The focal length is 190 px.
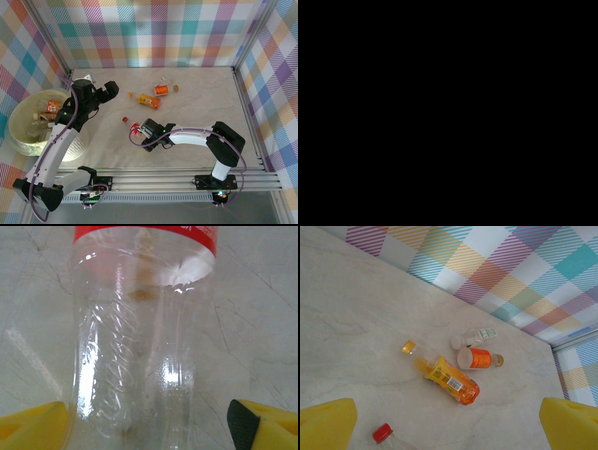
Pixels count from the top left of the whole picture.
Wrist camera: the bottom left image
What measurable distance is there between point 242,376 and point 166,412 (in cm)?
5.4

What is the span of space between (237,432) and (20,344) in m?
0.124

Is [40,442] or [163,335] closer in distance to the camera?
[40,442]

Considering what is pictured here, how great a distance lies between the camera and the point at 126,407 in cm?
10.7

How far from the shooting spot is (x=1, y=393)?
0.109 m

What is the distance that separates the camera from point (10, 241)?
0.111m

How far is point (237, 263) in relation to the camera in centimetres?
12.3

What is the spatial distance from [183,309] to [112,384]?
0.200 ft

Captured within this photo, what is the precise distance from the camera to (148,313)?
0.108 m

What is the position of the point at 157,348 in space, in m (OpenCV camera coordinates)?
(0.005, 0.006, 0.111)

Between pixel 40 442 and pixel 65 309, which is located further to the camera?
pixel 65 309

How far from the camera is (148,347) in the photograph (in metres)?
0.110

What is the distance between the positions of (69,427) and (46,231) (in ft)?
0.385

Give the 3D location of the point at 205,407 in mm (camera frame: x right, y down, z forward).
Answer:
(35, 43, 120)

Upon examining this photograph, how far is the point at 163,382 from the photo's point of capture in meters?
0.112

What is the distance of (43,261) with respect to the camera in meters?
0.112
